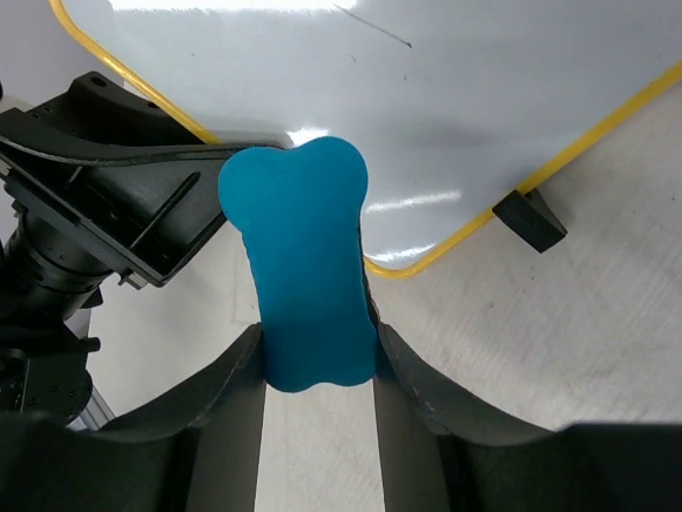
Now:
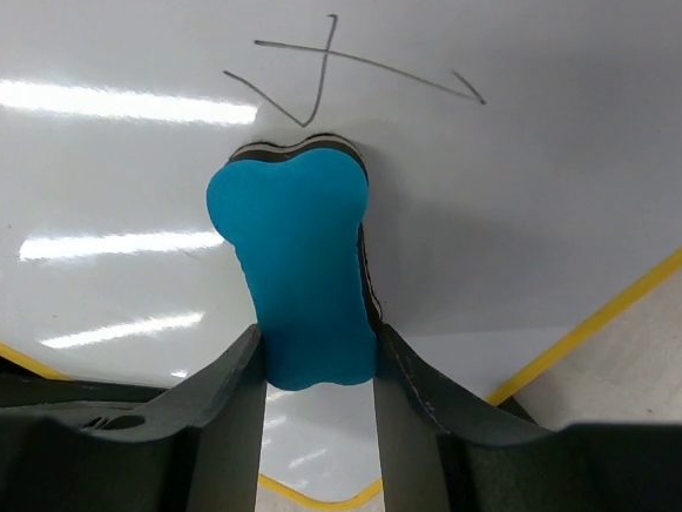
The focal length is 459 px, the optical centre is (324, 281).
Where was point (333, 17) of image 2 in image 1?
out of view
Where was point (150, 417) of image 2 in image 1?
on the gripper
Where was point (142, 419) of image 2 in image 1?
on the gripper
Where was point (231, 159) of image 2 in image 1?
moved
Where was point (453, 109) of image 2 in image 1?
out of view
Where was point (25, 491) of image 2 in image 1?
on the gripper
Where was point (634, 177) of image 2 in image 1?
out of view
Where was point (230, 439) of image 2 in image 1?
on the gripper
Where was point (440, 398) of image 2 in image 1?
on the gripper
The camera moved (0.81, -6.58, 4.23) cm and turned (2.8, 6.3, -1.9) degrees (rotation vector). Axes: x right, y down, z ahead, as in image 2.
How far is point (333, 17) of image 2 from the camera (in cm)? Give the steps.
In image 1: out of view, so can't triangulate
Estimated depth ≈ 10.9 cm
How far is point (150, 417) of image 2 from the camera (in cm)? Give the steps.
In image 1: it moves with the camera, so can't triangulate
Estimated depth ≈ 7.6 cm
